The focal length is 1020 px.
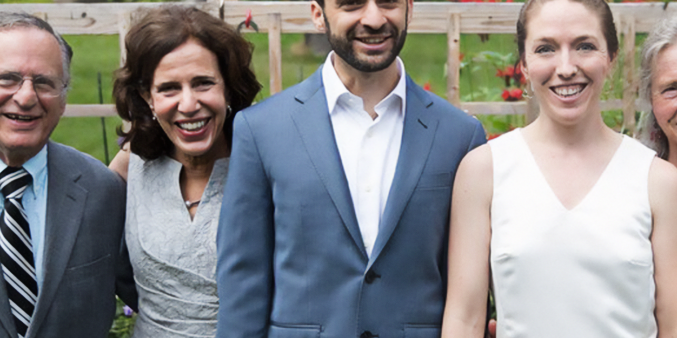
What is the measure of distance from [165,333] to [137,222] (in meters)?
0.31

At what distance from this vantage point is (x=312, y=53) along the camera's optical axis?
12343 millimetres

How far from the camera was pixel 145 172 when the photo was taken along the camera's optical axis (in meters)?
2.89

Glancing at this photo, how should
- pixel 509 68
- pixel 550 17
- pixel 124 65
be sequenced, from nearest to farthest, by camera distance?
pixel 550 17, pixel 124 65, pixel 509 68

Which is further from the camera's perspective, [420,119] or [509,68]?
[509,68]

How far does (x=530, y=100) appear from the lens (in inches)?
163

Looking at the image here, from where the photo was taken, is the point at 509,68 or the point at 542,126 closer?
the point at 542,126

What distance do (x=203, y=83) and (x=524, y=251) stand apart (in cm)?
100

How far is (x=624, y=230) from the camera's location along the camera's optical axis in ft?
7.65

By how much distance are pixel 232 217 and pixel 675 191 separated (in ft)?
3.54

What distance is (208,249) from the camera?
8.83ft

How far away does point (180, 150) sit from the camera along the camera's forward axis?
9.42 ft

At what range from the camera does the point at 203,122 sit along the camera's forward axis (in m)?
2.76

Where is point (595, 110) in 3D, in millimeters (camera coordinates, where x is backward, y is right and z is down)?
(-2463, 635, -145)

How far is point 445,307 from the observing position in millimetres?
2484

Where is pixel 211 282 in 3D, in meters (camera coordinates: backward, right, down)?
(-2.67, -0.33, 0.29)

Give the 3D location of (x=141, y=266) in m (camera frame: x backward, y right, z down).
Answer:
(-2.74, -0.51, 0.26)

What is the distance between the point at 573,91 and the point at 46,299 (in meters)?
1.41

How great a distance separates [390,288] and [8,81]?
1.10m

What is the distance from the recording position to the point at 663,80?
8.41 feet

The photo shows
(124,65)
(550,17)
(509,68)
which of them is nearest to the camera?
(550,17)

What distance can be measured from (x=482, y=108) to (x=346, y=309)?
198 cm
